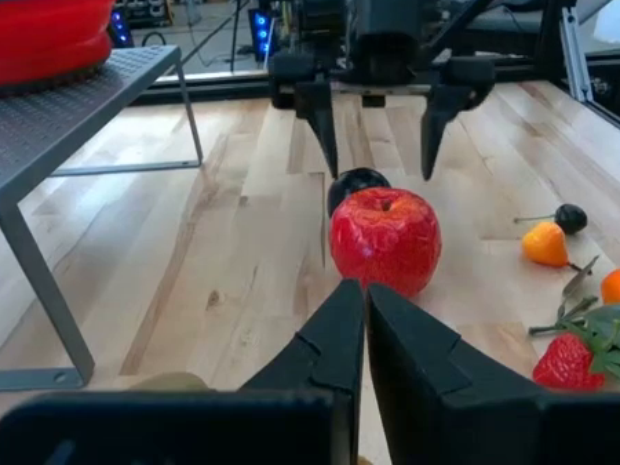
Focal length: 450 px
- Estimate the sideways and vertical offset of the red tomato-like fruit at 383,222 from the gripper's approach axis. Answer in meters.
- Right 0.029 m and down 0.045 m
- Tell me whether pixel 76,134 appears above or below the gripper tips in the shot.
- Above
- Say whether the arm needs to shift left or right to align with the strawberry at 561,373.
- Right
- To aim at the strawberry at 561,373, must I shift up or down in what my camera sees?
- Down
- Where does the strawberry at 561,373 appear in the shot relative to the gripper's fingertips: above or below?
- Below
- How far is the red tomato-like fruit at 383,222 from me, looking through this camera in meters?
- 0.292 m
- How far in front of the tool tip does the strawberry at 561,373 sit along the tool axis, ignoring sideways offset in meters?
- 0.103 m
